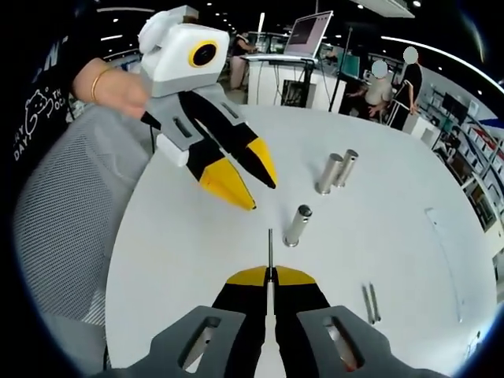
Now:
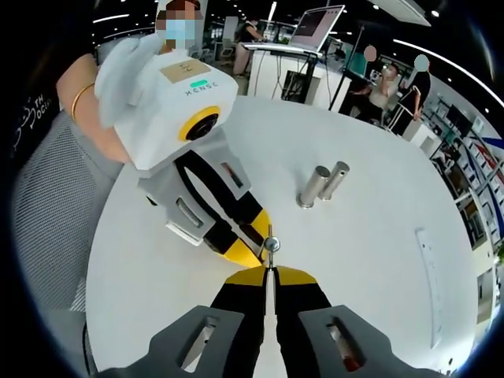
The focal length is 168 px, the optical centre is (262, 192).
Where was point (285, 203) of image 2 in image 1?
[305, 192]
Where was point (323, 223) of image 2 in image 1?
[341, 206]
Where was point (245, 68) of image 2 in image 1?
[241, 81]
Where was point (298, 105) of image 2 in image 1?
[299, 109]
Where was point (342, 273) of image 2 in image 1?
[365, 250]
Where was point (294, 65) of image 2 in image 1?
[291, 74]
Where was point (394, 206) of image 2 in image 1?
[402, 190]
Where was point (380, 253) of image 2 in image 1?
[397, 231]
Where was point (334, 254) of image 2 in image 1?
[356, 233]
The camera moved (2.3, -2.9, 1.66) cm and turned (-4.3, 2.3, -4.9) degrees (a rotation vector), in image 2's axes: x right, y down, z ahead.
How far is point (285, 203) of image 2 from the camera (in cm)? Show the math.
Same point in image 1: (305, 192)
Lens distortion: small
Without the rotation = (305, 192) rotated by (4.3, -2.3, 4.9) degrees = (298, 183)
Disparity in y = 183 - 203 = -20 px
Pixels from centre = 183 - 192 = -9 px
Depth = (focal length * move down - pixels from centre * move ahead) / disparity = (168 * (-2.9) - (-9) * 1.66) / (-20) = (-487.2 - (-14.94)) / (-20) = -472.26 / (-20) = 23.6 cm
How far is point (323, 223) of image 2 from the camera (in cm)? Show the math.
Same point in image 1: (341, 206)
Lens distortion: too large to triangulate
Depth by eye ≈ 21.9 cm
